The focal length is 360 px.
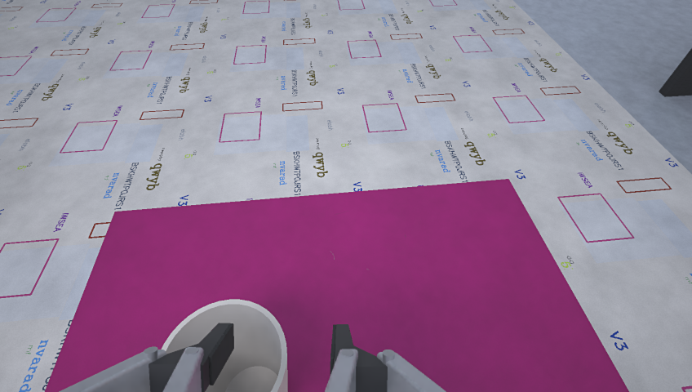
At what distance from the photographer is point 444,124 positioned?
483mm

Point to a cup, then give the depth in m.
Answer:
(250, 345), 0.255 m

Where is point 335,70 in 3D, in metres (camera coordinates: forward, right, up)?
(0.571, -0.016, 0.201)

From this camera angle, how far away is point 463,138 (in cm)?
46.4

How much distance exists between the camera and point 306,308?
1.029ft

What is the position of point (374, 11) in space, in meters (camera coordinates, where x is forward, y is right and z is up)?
(0.717, 0.057, 0.370)

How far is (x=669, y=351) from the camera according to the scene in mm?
292

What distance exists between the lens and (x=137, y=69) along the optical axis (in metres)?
0.569

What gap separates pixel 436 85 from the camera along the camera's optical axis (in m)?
0.545

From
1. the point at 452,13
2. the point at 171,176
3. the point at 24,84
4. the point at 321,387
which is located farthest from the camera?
the point at 452,13

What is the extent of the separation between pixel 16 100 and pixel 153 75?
0.185 m

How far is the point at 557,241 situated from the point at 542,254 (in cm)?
2.6

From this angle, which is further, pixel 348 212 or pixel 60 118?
pixel 60 118

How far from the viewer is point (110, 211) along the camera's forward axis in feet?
1.255

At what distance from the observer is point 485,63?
0.588 m

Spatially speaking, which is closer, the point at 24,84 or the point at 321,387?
the point at 321,387

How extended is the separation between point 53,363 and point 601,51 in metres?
2.451

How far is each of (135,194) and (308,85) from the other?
28.3 cm
